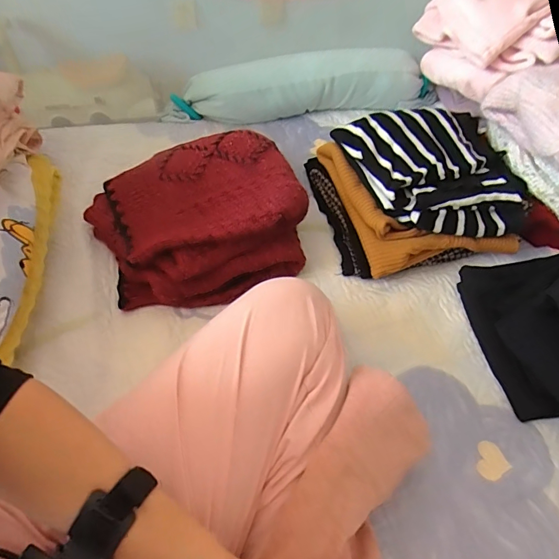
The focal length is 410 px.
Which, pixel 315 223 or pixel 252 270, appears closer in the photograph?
pixel 252 270

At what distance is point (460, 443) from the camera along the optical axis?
1.591 feet

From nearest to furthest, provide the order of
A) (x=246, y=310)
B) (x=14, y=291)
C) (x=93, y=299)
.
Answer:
(x=246, y=310) → (x=14, y=291) → (x=93, y=299)

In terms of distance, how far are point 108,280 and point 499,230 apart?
57.8 centimetres

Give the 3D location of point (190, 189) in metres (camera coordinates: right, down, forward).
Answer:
(-0.128, -0.130, 0.598)

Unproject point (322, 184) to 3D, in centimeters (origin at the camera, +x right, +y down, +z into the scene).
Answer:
(7.3, -16.0, 69.7)

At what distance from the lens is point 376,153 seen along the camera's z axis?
0.620m

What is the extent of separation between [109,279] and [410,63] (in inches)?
27.11

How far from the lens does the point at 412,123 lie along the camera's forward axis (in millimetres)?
646

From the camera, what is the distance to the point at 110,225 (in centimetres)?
60.4

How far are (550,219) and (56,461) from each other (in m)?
0.727

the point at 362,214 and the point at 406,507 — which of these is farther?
the point at 362,214

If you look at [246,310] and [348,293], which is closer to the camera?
[246,310]

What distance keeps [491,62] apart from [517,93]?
0.084 m

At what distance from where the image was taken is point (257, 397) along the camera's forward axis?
1.274ft

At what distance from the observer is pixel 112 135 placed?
78.2 cm

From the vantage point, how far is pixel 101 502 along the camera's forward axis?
28.9cm

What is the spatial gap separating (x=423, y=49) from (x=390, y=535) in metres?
0.831

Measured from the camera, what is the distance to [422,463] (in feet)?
1.538

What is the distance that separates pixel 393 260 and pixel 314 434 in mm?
299

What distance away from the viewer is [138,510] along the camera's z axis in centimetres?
29.1

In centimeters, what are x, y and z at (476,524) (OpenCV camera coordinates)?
(20.8, 25.8, 43.7)

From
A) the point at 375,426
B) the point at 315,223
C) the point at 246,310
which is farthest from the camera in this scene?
the point at 315,223
